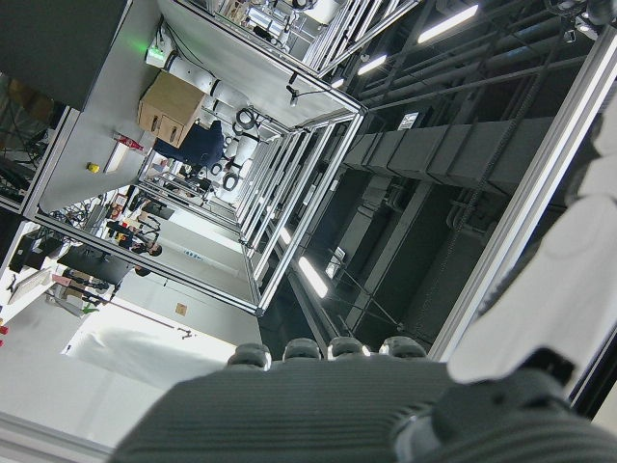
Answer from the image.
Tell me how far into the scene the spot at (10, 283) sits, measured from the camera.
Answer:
~85.6 inches
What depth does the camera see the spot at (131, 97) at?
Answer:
~106.0 inches
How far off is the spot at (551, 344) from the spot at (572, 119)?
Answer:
~21.0 inches
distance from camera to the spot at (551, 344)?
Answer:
~5.3 inches
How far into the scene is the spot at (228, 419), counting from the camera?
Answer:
~5.4 inches
